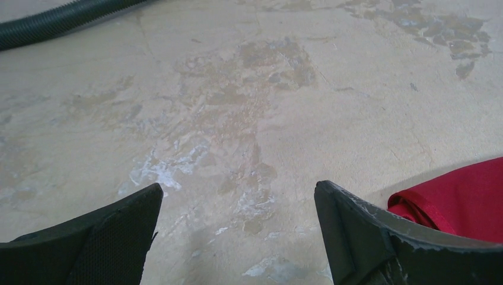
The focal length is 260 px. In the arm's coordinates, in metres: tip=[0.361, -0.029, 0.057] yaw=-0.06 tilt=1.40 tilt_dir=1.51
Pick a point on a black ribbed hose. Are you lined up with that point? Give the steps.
Black ribbed hose: pixel (26, 31)
Spot straight below the gripper: (246, 214)
Offset right in the image ≈ -0.245 m
Offset up in the image ≈ 0.199 m
Image right, in the arm's axes = (cos(yaw), sin(yaw)) = (cos(-0.06), sin(-0.06)) = (0.998, -0.060)
Image up, in the arm's axes = (-sin(yaw), cos(yaw)) = (0.060, 0.998)
Move = offset right × image right + offset up × image up = -0.245 × (0.998, -0.060) + 0.199 × (0.060, 0.998) = (-0.233, 0.213) m
Goal = tip + move = (0.361, -0.029) + (-0.233, 0.213) = (0.128, 0.184) m
Distance to move = √((-0.233)² + 0.213²) = 0.316 m
Lined up (within 0.02 m)? 0.316 ≥ 0.02, so no
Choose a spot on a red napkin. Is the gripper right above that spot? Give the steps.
Red napkin: pixel (453, 203)
Spot straight below the gripper: (246, 214)
Offset right in the image ≈ 0.138 m
Offset up in the image ≈ -0.002 m
Image right, in the arm's axes = (cos(yaw), sin(yaw)) = (cos(-0.06), sin(-0.06)) = (0.998, -0.060)
Image up, in the arm's axes = (-sin(yaw), cos(yaw)) = (0.060, 0.998)
Move = offset right × image right + offset up × image up = 0.138 × (0.998, -0.060) + (-0.002) × (0.060, 0.998) = (0.138, -0.010) m
Goal = tip + move = (0.361, -0.029) + (0.138, -0.010) = (0.499, -0.039) m
Distance to move = √(0.138² + (-0.010)²) = 0.138 m
Lined up (within 0.02 m)? 0.138 ≥ 0.02, so no
